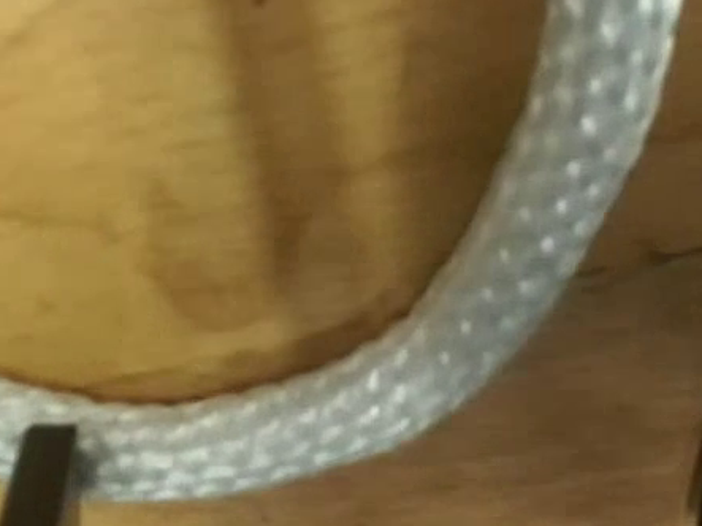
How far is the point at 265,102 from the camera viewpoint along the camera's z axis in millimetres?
139

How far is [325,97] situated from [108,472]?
0.201 ft

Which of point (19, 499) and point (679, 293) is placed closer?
point (19, 499)

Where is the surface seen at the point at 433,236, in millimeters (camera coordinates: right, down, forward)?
(10, -3, 150)

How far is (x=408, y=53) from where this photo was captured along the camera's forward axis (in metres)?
0.137

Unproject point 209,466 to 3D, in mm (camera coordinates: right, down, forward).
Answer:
(-20, 28, 159)

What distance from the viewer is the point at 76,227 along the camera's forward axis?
0.146m

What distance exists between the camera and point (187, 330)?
15.5 cm

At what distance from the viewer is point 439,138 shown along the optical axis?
143mm

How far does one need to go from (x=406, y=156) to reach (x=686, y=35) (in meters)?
0.033

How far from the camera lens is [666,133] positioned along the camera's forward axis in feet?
0.474

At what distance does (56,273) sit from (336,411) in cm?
4.2

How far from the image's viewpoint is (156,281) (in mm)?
151

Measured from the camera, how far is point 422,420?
15.7cm

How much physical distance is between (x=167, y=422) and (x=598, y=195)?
6.3 centimetres

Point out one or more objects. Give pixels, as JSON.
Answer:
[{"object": "white rope", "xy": [238, 447]}]

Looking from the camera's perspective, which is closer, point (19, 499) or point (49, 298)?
point (19, 499)
